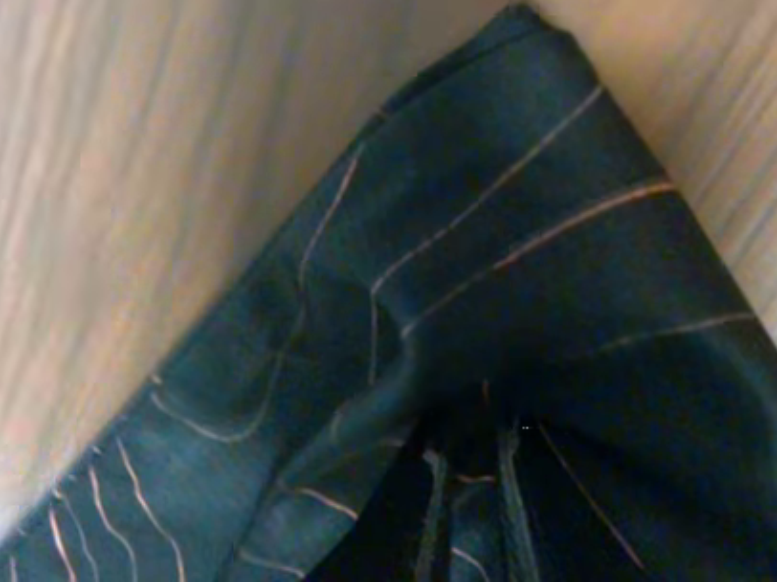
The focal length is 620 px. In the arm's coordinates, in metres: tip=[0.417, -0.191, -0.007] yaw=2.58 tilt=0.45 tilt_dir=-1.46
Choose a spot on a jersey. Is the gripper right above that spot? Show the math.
Jersey: at (515, 276)
Going straight down, the gripper lands at: (473, 460)
Offset right in the image ≈ 0.007 m
Offset up in the image ≈ 0.029 m
Image right, in the arm's axes = (cos(yaw), sin(yaw)) = (cos(2.58), sin(2.58)) = (-0.846, 0.533)
Image up, in the arm's axes = (-sin(yaw), cos(yaw)) = (-0.533, -0.846)
Move = offset right · image right + offset up · image up = 0.007 · (-0.846, 0.533) + 0.029 · (-0.533, -0.846) = (-0.021, -0.021) m
New position = tip + move = (0.417, -0.191) + (-0.021, -0.021) = (0.396, -0.212) m
Distance to move = √((-0.021)² + (-0.021)²) = 0.030 m
Lined up (within 0.02 m)? 0.030 ≥ 0.02, so no
